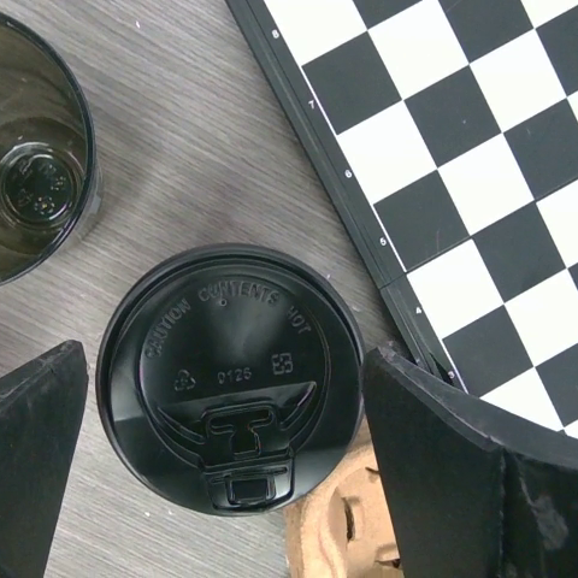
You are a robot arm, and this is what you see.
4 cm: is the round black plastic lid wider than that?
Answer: yep
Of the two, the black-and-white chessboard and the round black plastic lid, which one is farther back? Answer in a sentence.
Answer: Between the black-and-white chessboard and the round black plastic lid, the greater distance from the camera belongs to the black-and-white chessboard.
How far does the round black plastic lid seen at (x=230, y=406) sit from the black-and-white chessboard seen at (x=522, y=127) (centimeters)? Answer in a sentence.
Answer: The Euclidean distance from the black-and-white chessboard seen at (x=522, y=127) to the round black plastic lid seen at (x=230, y=406) measures 20.4 cm.
